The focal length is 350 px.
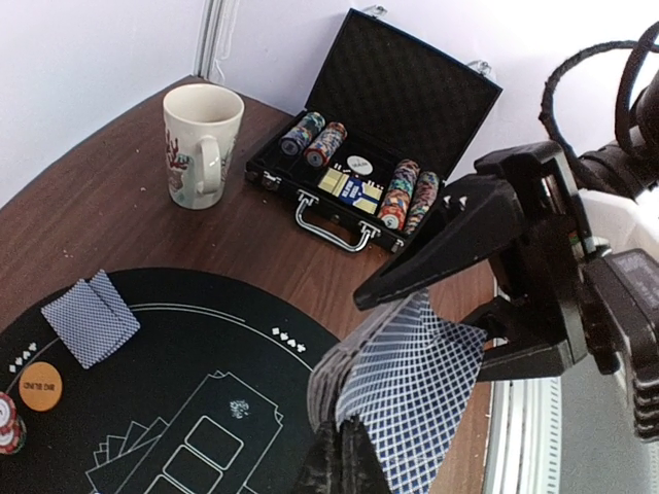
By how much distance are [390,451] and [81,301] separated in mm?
344

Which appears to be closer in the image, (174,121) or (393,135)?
(174,121)

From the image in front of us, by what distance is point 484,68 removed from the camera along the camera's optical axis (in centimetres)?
50.8

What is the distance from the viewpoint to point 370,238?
47.3 cm

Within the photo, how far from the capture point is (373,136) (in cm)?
60.8

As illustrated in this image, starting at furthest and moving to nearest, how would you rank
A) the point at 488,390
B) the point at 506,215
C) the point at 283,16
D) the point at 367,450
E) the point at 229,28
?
the point at 229,28
the point at 283,16
the point at 488,390
the point at 506,215
the point at 367,450

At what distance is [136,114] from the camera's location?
493 mm

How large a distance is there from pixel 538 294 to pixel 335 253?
1.089ft

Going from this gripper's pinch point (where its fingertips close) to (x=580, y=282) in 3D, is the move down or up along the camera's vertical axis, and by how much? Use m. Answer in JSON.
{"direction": "up", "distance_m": 0.042}

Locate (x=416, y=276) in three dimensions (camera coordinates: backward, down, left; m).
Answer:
(-0.132, 0.007, -0.030)

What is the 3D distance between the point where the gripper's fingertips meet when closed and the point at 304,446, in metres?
0.242

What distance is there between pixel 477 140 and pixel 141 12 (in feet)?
2.104

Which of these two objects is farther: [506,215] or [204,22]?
[204,22]

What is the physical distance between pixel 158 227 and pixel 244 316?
0.521 ft

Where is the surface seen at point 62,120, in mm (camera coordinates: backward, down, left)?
(-364, -197, 401)

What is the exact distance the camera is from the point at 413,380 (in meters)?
0.123

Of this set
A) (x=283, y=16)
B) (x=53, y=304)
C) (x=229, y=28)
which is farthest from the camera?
(x=229, y=28)

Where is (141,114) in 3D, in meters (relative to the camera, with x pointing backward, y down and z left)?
(-0.497, -0.246, 0.341)

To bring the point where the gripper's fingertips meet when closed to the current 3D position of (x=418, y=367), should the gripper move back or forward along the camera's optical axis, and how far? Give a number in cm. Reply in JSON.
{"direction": "forward", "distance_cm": 3.4}

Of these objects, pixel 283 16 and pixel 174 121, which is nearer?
pixel 174 121

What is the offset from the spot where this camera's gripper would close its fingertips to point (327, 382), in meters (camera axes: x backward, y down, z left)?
(-0.006, -0.015, 0.004)

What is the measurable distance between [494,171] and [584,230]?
46 millimetres

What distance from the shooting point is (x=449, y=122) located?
0.563m

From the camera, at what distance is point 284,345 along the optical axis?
0.354 m

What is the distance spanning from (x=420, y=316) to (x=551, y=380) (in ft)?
1.521

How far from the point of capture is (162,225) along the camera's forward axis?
1.273 feet

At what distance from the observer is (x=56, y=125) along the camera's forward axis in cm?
35.5
